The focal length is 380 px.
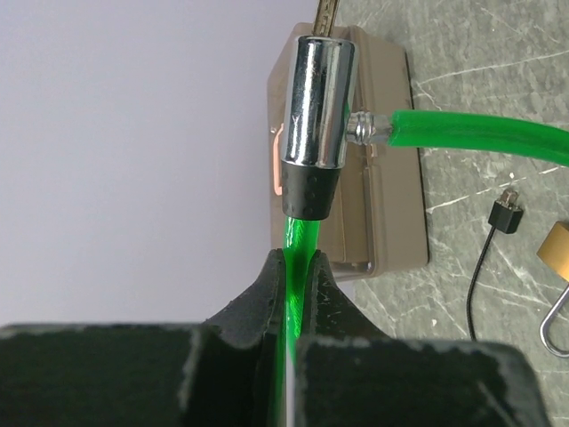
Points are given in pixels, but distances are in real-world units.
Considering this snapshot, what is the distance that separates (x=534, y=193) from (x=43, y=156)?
0.786 m

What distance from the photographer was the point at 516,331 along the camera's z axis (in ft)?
1.442

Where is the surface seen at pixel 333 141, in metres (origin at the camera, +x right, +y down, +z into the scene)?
(0.016, -0.023, 0.120)

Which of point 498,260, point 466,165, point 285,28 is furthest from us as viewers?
point 285,28

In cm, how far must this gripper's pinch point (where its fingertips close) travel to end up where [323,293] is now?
5.1

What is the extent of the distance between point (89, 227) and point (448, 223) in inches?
24.45

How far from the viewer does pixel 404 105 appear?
64.2 cm

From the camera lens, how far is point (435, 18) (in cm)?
60.4

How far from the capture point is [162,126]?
2.607ft

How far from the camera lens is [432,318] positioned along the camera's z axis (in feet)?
1.935

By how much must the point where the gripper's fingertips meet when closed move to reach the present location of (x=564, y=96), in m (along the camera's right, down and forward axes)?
(0.299, -0.147, 0.242)

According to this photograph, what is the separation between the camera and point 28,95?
734 millimetres

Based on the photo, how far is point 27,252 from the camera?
692mm

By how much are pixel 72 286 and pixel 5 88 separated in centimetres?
37.1

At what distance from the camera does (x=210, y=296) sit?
76.5 cm

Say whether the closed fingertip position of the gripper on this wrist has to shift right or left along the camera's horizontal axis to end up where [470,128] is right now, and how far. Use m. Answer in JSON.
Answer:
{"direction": "right", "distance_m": 0.053}

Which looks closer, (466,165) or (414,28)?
(466,165)

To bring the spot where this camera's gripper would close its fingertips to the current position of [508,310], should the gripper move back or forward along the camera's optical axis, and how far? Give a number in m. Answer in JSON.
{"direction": "forward", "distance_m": 0.303}

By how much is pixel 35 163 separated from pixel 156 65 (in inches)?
11.59

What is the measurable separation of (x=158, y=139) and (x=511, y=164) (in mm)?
634

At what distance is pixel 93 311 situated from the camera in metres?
0.703

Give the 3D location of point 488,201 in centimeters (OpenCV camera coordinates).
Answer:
(27.4, -1.6, 49.0)

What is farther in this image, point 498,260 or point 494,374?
point 498,260

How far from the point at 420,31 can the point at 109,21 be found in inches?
23.88

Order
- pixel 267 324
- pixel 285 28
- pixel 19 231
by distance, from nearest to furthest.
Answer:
pixel 267 324 → pixel 19 231 → pixel 285 28

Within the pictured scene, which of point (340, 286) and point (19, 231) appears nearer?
point (19, 231)

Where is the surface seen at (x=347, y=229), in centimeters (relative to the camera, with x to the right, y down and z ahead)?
(9.5, 2.5, 56.9)
